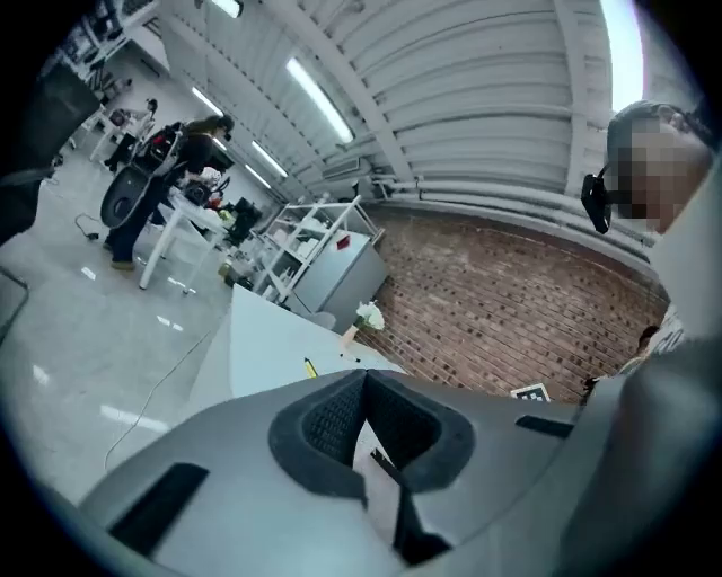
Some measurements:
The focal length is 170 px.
Question: how far the spot at pixel <285, 243> from the spot at pixel <381, 145>
[m] Digits only.
Answer: 1.90

Question: how far the spot at pixel <384, 168> from the spot at pixel <517, 222>
[m] Digits only.
Answer: 2.03

Question: how far the spot at pixel <482, 143> from the spot at pixel <442, 172>
[m] Digits only.
Answer: 0.66

Question: Is the distance from the camera to the spot at pixel <442, 172> greater than the distance to the spot at pixel <517, 222>? Write 1 for yes and 0 for no.
Answer: 1

